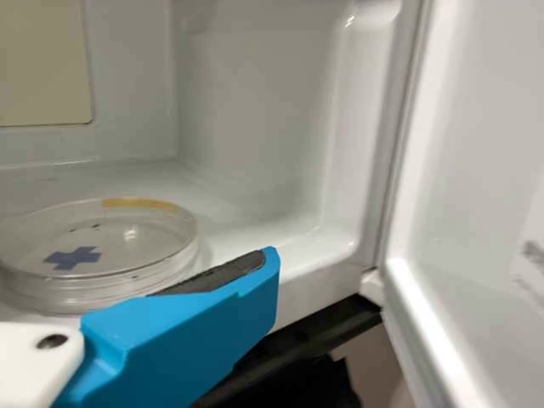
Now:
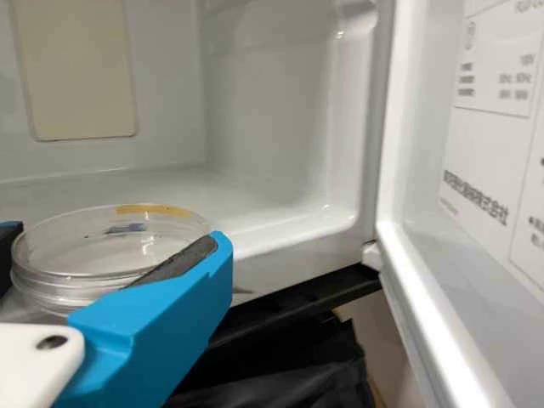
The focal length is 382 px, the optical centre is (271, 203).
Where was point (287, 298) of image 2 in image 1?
[274, 339]
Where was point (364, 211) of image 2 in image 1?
[366, 236]
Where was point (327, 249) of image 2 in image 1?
[323, 280]
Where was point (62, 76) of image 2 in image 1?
[1, 50]
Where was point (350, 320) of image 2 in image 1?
[343, 360]
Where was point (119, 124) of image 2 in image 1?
[72, 110]
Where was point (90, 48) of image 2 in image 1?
[37, 16]
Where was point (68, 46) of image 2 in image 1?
[9, 13]
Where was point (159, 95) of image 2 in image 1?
[122, 78]
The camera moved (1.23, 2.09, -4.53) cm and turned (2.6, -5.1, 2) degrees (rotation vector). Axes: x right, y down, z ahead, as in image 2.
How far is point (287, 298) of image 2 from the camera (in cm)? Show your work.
In image 1: (274, 339)
Lens distortion: small
With the camera's turn undone = (274, 339) rotated by (-2.6, 5.1, -2) degrees = (314, 359)
Shift in y = 359 - 298 = 61 px
Pixels from centre = 359 - 203 = 156 px
Depth = (focal length * move down - pixels from centre * move ahead) / shift = (382 * 2.09 - 156 * (-4.53)) / 61 = (798.38 - (-706.68)) / 61 = 1505.06 / 61 = 24.7 cm
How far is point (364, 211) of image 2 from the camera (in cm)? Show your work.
In image 1: (366, 236)
Lens distortion: small
With the camera's turn undone = (366, 236) rotated by (-2.6, 5.1, -2) degrees = (405, 251)
Shift in x = 405 - 364 = 41 px
Pixels from centre = 405 - 271 = 134 px
Depth = (focal length * move right - pixels from centre * move ahead) / shift = (382 * 1.23 - 134 * (-4.53)) / 41 = (469.86 - (-607.02)) / 41 = 1076.88 / 41 = 26.3 cm
